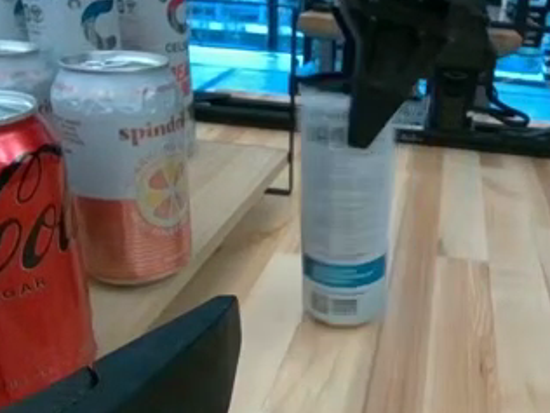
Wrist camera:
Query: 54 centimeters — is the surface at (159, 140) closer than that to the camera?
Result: yes
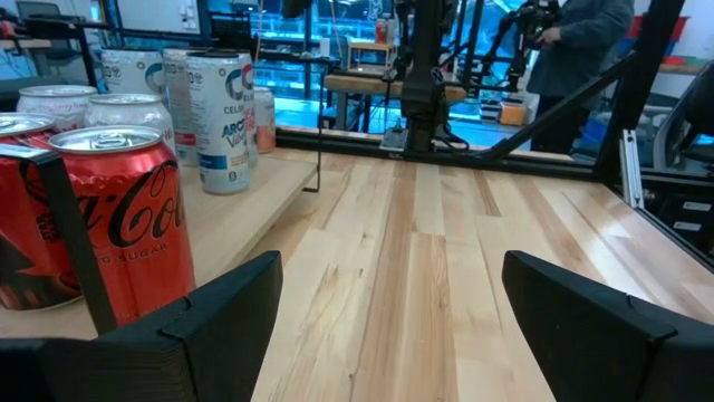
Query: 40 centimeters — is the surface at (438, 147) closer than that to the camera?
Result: no
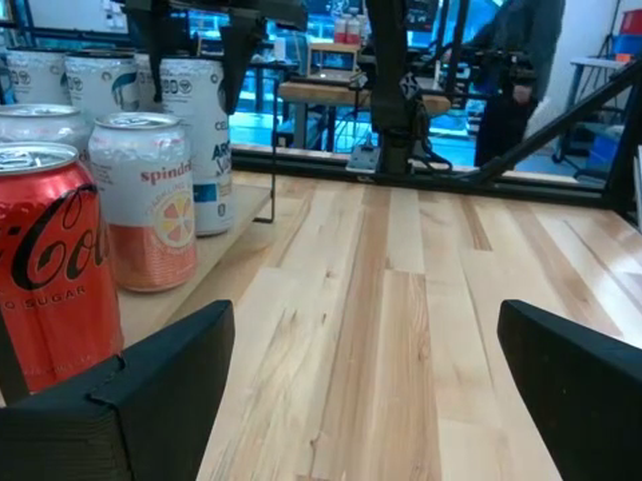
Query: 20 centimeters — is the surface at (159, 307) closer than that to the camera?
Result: no
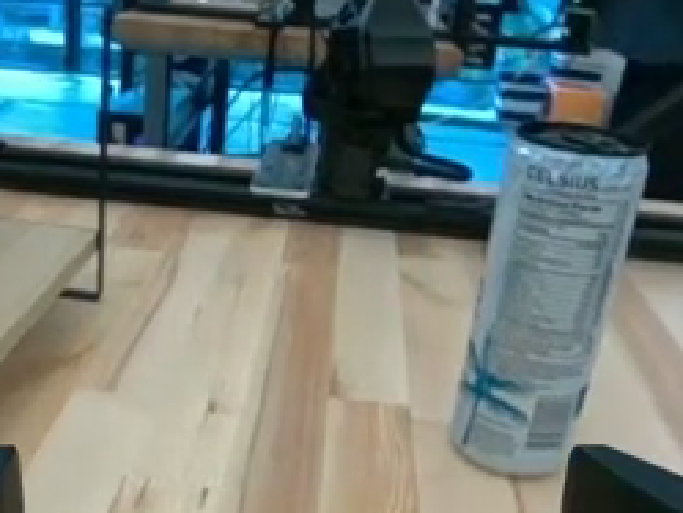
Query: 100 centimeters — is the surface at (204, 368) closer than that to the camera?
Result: yes
